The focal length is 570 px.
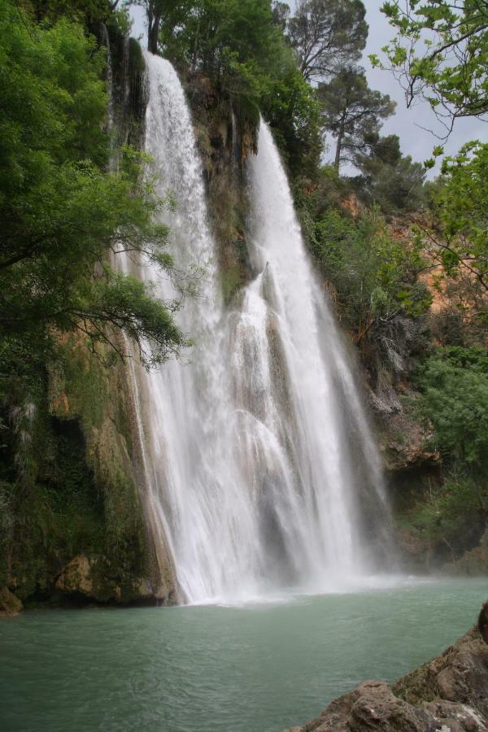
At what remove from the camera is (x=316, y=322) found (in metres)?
21.0

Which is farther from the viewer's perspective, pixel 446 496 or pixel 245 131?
pixel 245 131

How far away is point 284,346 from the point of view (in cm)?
1852

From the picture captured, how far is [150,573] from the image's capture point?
1070 cm

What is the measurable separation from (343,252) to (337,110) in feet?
49.4

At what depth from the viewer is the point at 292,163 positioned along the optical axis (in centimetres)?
2659

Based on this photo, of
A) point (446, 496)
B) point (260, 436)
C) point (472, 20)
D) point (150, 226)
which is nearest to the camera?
point (472, 20)

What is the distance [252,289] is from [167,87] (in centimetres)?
775

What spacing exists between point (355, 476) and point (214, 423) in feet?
17.3

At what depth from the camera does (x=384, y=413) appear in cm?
2062

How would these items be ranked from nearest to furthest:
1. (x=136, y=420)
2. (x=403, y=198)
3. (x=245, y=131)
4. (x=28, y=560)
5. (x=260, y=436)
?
(x=28, y=560) → (x=136, y=420) → (x=260, y=436) → (x=245, y=131) → (x=403, y=198)

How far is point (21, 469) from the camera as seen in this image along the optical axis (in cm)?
1046

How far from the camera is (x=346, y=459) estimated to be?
18344mm

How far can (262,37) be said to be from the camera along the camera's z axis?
77.4 ft

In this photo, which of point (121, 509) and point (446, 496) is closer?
point (121, 509)

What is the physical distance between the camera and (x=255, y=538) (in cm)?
1402

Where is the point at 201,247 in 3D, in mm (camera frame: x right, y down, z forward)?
(-1475, -4088, 19656)

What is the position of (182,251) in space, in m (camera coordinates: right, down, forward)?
(-2.04, -3.79, 18.89)

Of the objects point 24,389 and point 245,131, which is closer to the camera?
point 24,389

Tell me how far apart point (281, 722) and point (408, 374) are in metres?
19.8

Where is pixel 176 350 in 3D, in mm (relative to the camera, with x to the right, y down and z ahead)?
(-946, -224, 8023)

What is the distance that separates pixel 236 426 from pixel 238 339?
3083mm

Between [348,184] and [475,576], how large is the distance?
21.5m
